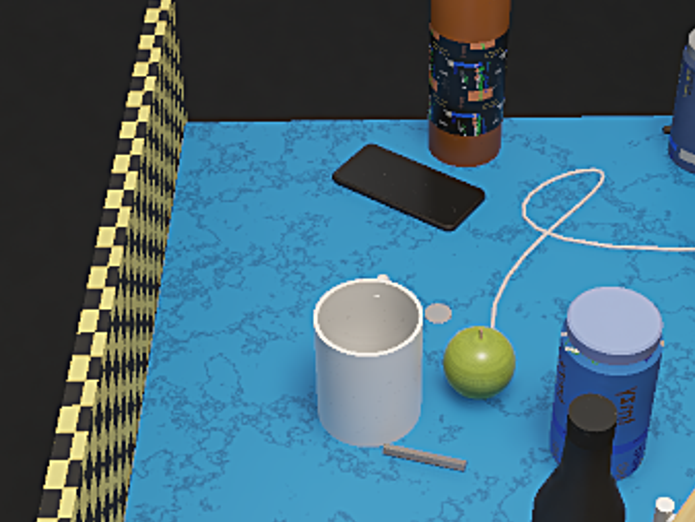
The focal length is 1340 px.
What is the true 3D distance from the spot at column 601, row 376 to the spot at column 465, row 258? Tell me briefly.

I'd say 0.30 meters.

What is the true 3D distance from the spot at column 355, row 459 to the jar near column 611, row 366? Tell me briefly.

I'd say 0.23 meters.

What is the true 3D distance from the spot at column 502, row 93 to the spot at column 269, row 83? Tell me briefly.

I'd say 1.53 meters.

